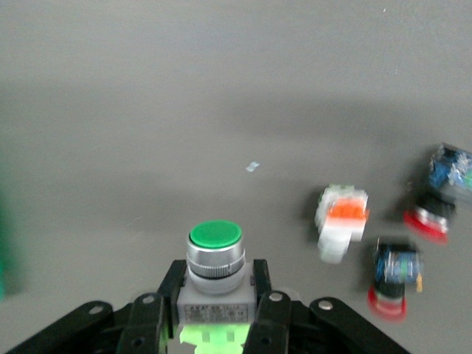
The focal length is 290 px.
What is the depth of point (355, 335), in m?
0.09
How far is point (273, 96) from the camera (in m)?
0.23
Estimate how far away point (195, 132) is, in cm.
25.0
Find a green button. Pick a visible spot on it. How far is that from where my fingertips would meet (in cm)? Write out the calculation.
Where the fingertips would meet: at (220, 288), depth ≈ 16.4 cm
Green button: at (214, 234), depth ≈ 13.2 cm
Forward = object depth - fingertip depth = 13.2 - 16.4 = -3.2 cm
Right of the fingertips ≈ -0.1 cm
Down from the fingertips ≈ -3.7 cm
Total distance = √(forward² + right² + down²) = √((-3.2)² + (-0.1)² + (-3.7)²) = 4.9 cm
